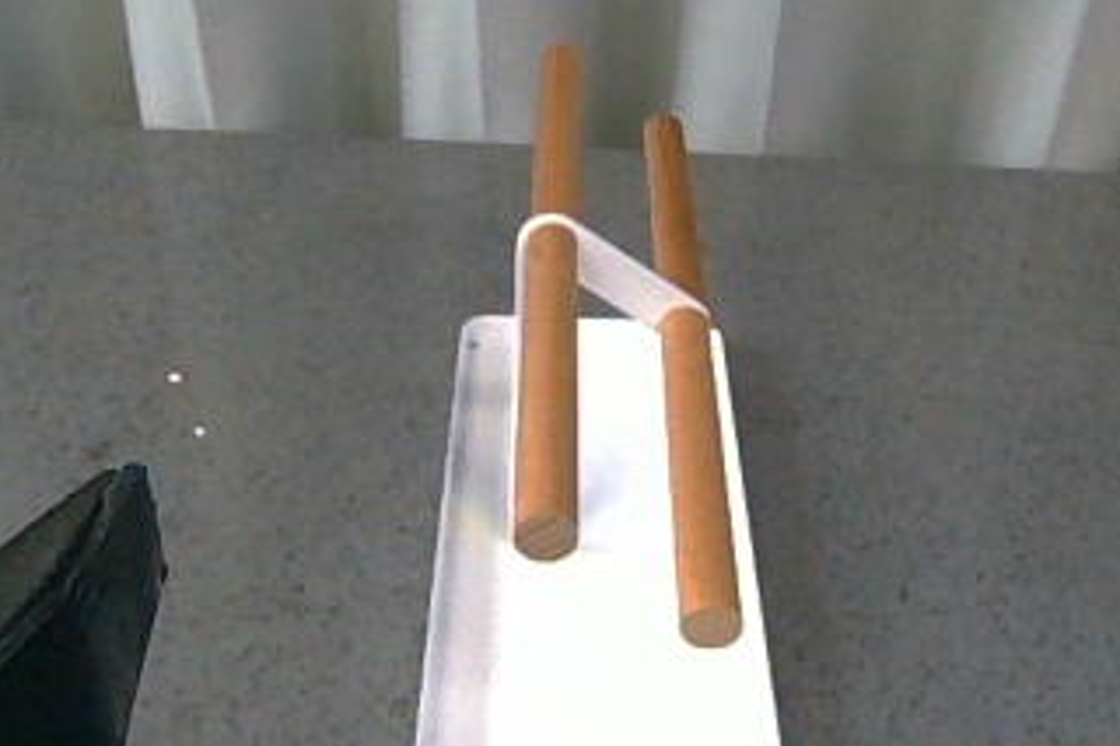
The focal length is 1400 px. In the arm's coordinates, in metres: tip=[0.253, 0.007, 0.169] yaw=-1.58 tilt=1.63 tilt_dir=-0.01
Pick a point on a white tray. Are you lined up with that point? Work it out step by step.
White tray: at (589, 740)
Where the gripper would land if it went straight down: below the picture
Gap right in the picture ≈ 0.001 m
Gap up in the picture ≈ 0.217 m
Picture right, in the arm's axes = (cos(yaw), sin(yaw)) = (cos(-1.58), sin(-1.58)) = (-0.009, -1.000)
Picture up, in the arm's axes = (-sin(yaw), cos(yaw)) = (1.000, -0.009)
Move = gap right × picture right + gap up × picture up = 0.001 × (-0.009, -1.000) + 0.217 × (1.000, -0.009) = (0.217, -0.003) m
New position = tip + move = (0.253, 0.007) + (0.217, -0.003) = (0.470, 0.004) m
Length of the move = √(0.217² + (-0.003)²) = 0.217 m
Lined up (within 0.02 m)? 0.217 ≥ 0.02, so no
